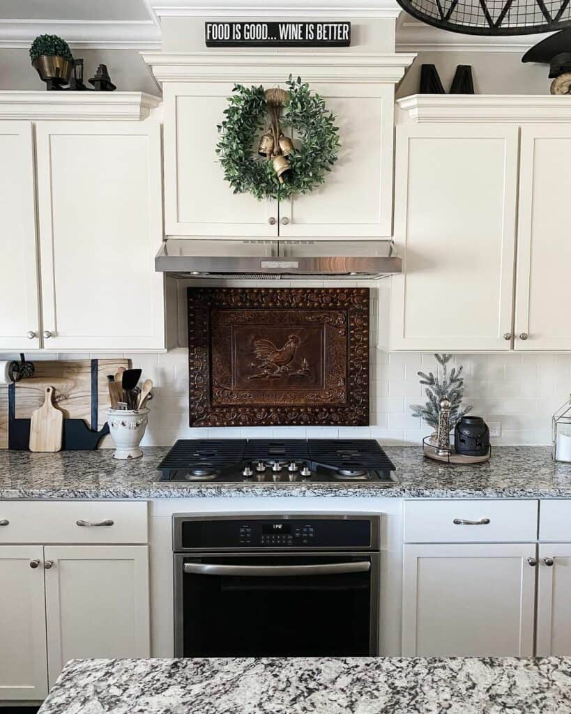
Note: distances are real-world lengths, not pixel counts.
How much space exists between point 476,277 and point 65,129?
70.3 inches

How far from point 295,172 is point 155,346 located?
2.99 ft

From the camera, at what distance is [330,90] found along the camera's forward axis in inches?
86.1

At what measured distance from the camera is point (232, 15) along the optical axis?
7.30 ft

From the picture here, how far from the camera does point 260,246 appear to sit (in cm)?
215

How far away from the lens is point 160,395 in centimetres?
266

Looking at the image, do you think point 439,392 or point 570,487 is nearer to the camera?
point 570,487

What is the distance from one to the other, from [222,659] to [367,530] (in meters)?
1.16

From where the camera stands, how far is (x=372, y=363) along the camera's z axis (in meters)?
2.68

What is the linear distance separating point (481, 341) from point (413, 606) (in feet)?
3.59

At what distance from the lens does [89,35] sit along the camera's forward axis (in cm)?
249

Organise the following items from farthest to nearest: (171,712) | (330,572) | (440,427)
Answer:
(440,427) → (330,572) → (171,712)

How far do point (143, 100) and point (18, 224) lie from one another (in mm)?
716

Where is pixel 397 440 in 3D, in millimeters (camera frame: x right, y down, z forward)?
(552, 413, 2701)

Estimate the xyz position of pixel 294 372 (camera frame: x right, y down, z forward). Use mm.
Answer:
(44, 76, 2648)

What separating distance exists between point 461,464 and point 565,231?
3.50ft

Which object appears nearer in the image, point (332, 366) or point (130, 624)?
point (130, 624)

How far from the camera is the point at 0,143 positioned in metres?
2.21

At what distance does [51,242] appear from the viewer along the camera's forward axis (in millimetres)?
2250

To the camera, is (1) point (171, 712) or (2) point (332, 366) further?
(2) point (332, 366)

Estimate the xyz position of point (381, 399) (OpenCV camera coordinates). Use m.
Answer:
(0.48, 0.21, 2.69)

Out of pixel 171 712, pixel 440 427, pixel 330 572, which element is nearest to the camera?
pixel 171 712

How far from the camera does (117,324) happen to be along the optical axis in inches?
89.9
